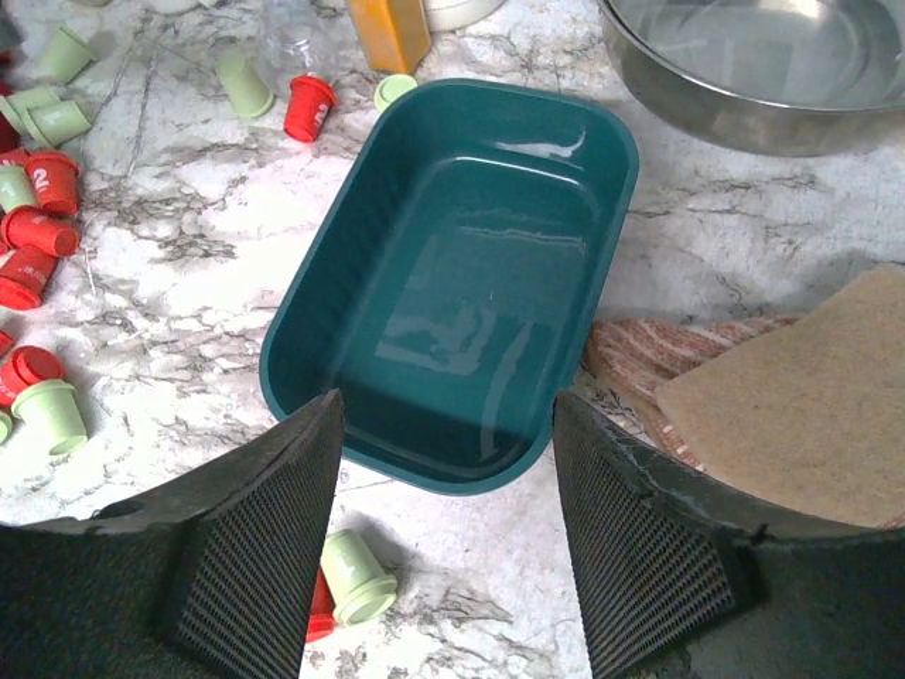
Operator: For this image, determine the depth of the dark teal storage basket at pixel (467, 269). (Unit: centimetres) Answer in JSON.
Robot: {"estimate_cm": 37.5}
Operator: Given the gripper's current pointing direction, how far ahead of the fingertips is the green capsule? (Unit: centimetres) Answer in JSON.
Robot: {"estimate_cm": 0.8}
Operator: Quick one: lateral offset from the jaws to the green capsule? (Unit: centimetres) Answer in JSON. Use signs: + is left.
Robot: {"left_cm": 4.5}
Operator: Does reaching the dark teal storage basket mean moving the hand left or right? Answer in JSON.
Robot: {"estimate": "right"}
